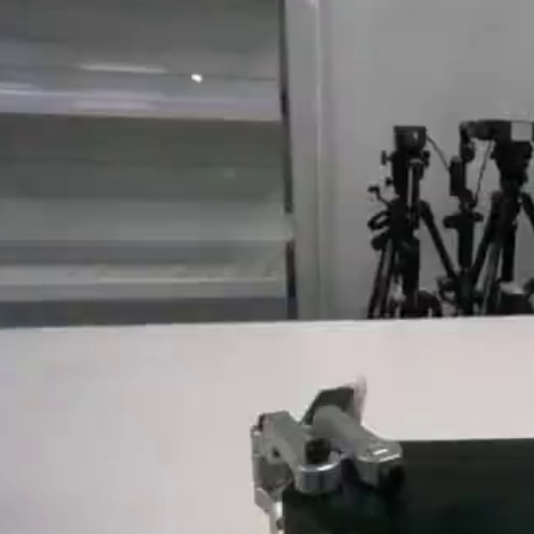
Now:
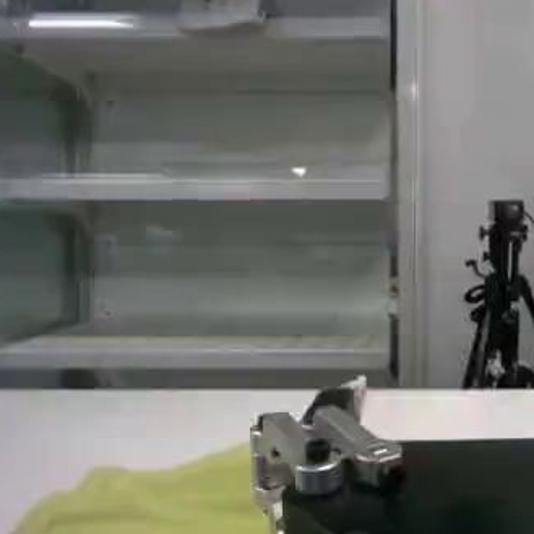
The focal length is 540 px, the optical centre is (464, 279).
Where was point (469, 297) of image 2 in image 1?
[373, 224]
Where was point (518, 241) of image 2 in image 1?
[418, 167]
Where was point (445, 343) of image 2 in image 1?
[344, 264]
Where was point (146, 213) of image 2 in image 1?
[1, 126]
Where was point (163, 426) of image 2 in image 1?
[29, 366]
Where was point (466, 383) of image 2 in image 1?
[369, 311]
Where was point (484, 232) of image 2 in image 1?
[386, 158]
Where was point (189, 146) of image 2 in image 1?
[47, 49]
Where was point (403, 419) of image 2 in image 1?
[291, 351]
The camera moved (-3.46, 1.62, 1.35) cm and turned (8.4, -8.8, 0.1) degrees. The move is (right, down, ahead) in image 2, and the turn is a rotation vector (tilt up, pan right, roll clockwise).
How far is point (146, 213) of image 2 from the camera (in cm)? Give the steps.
Match in image 1: (1, 126)
Lens distortion: too large to triangulate
Depth by eye ≈ 149.5 cm
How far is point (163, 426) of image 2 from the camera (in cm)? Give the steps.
Match in image 1: (29, 366)
Lens distortion: too large to triangulate
Depth by eye ≈ 59.1 cm
